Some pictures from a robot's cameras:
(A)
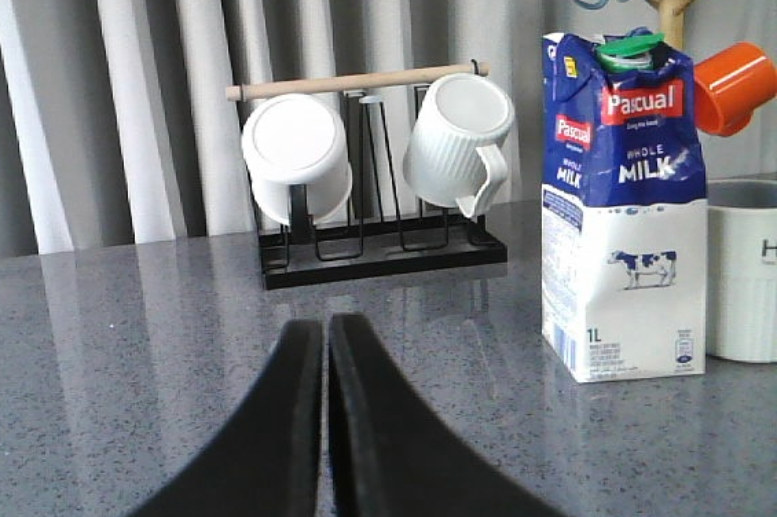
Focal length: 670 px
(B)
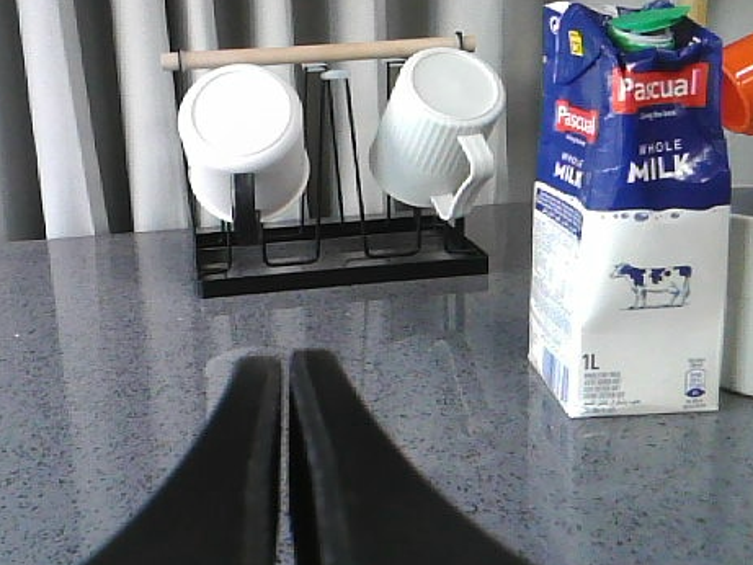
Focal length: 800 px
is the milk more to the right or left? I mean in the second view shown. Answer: right
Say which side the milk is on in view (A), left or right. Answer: right
